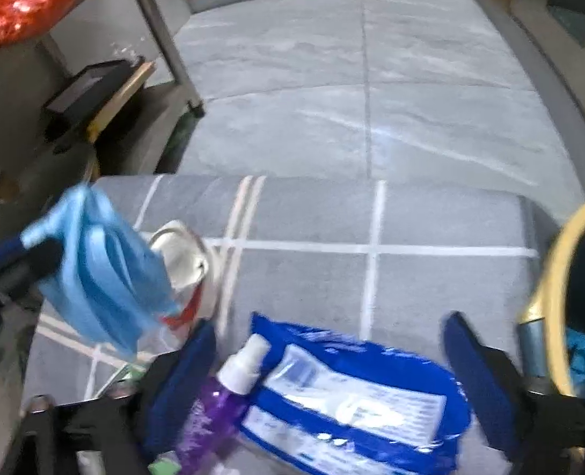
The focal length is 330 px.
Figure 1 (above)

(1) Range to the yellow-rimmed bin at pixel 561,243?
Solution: 18.7 centimeters
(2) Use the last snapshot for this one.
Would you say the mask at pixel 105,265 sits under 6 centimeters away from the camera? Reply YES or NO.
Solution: NO
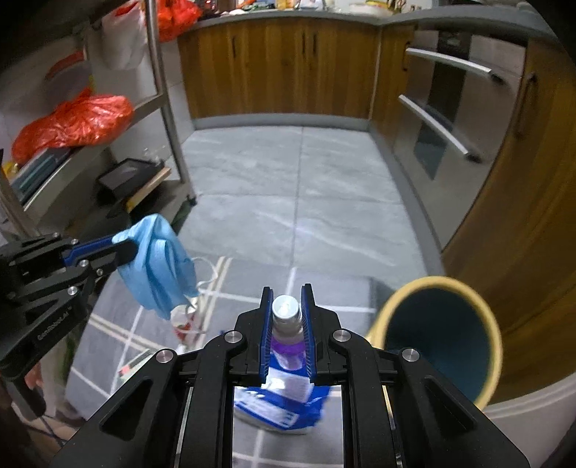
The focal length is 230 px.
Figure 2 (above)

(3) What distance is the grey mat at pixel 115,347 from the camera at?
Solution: 26.4 centimeters
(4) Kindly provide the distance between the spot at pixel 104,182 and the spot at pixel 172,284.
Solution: 78.3 centimeters
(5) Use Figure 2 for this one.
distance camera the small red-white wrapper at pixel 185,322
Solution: 27.5 centimeters
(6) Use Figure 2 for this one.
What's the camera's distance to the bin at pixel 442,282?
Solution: 31.2 centimeters
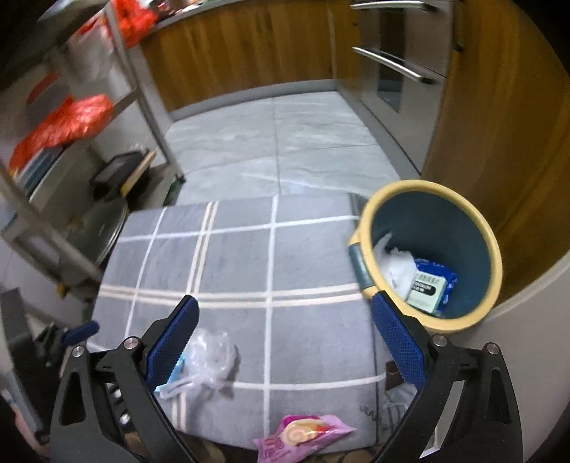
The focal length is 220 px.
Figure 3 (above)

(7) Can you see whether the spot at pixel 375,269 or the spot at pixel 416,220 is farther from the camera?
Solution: the spot at pixel 416,220
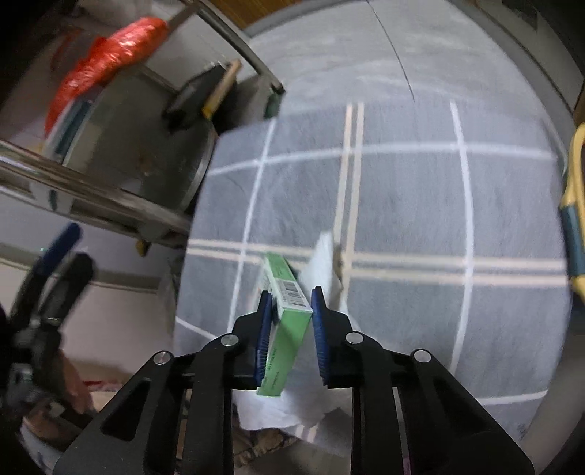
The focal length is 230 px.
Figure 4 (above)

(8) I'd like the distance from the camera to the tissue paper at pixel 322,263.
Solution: 20.2 centimeters
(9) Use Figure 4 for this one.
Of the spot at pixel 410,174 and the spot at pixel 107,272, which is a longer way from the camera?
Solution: the spot at pixel 107,272
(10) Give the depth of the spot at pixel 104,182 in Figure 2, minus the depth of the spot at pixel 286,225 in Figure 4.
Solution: 36.9 centimeters
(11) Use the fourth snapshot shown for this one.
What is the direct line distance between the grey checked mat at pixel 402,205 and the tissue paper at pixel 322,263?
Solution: 9.5 centimeters
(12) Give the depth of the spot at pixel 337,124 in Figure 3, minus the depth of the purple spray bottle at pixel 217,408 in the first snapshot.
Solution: 78.2 centimeters
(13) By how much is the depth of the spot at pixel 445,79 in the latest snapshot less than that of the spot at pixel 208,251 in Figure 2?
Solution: 31.4 centimeters
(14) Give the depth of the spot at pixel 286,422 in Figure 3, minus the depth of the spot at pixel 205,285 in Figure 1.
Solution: -11.3 centimeters
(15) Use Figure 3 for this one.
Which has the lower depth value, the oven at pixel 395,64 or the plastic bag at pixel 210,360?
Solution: the plastic bag
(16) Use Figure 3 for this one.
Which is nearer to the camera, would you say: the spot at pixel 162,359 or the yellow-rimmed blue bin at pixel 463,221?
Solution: the spot at pixel 162,359
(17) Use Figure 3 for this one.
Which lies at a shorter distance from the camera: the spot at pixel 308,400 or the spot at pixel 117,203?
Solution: the spot at pixel 308,400
